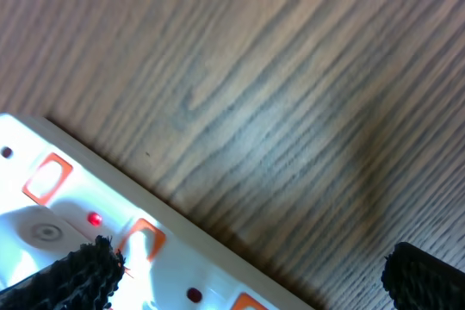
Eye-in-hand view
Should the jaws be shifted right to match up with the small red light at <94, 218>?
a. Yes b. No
b.
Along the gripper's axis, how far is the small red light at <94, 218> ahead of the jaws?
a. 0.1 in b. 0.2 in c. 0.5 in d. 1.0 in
d.
